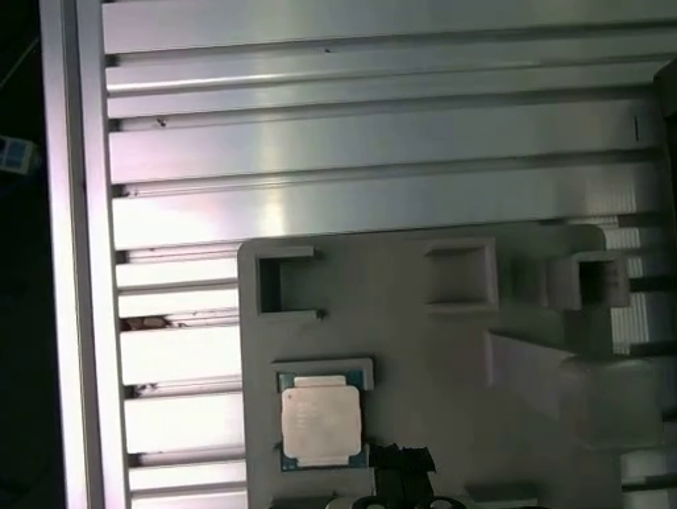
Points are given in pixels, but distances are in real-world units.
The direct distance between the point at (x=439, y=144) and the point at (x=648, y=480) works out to 238 millimeters.
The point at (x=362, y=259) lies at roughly 304 millimeters from the camera.
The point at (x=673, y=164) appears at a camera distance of 290 millimeters.
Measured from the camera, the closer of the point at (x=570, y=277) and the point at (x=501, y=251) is the point at (x=570, y=277).
